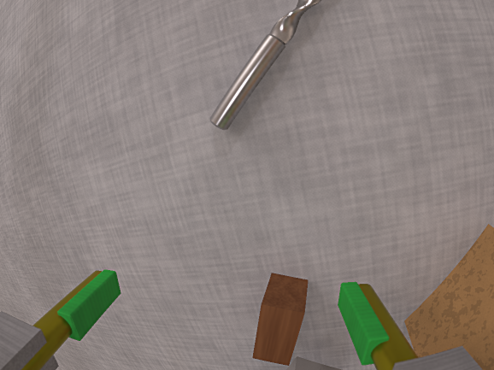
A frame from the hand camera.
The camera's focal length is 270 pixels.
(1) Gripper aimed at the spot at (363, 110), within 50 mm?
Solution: no
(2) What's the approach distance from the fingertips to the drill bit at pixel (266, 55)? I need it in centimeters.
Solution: 2.2 cm
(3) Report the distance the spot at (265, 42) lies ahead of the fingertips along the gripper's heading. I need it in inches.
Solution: 0.8 in
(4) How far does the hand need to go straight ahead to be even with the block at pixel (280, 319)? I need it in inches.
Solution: 0.4 in
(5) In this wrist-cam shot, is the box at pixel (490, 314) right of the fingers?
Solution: yes
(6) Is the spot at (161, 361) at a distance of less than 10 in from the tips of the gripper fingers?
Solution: yes
